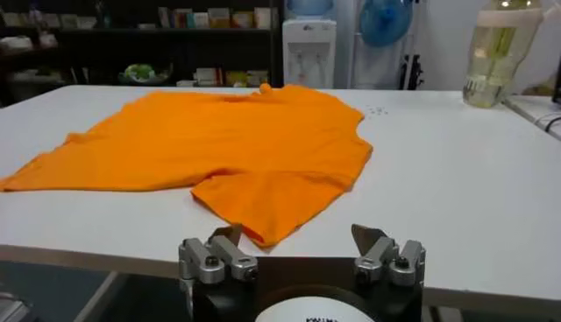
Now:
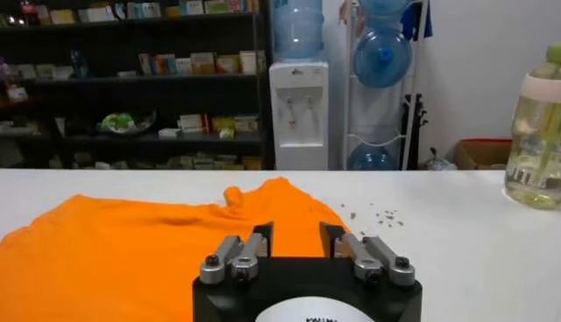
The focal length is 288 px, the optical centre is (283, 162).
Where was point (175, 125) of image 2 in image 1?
[191, 78]
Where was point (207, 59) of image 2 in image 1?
[223, 14]
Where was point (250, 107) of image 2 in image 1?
[262, 63]
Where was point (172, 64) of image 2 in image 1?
[190, 18]
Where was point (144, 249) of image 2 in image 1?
[213, 122]
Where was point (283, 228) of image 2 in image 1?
[307, 114]
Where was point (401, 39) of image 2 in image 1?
[403, 1]
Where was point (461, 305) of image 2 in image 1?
[418, 142]
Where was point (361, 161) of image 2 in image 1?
hidden
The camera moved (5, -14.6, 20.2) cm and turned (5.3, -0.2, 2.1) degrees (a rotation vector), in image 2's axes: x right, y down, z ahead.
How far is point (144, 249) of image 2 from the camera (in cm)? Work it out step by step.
Match in image 1: (213, 122)
Lens distortion: small
Without the rotation = (213, 122) rotated by (-5.3, 0.2, -2.1) degrees = (214, 151)
Parallax in y = 151 - 249 = -98 px
Pixels from centre = 151 - 162 = -11 px
Depth = (focal length * move down - pixels from centre * move ahead) / parallax = (288 * (-14.6) - (-11) * 20.2) / (-98) = (-4204.8 - (-222.2)) / (-98) = -3982.6 / (-98) = 40.6 cm
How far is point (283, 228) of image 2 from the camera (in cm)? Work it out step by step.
Match in image 1: (307, 114)
Lens distortion: small
Without the rotation = (307, 114) rotated by (-5.3, 0.2, -2.1) degrees = (306, 140)
Parallax in y = 140 - 228 = -88 px
Pixels from centre = 140 - 162 = -22 px
Depth = (focal length * move down - pixels from centre * move ahead) / parallax = (288 * (-14.6) - (-22) * 20.2) / (-88) = (-4204.8 - (-444.4)) / (-88) = -3760.4 / (-88) = 42.7 cm
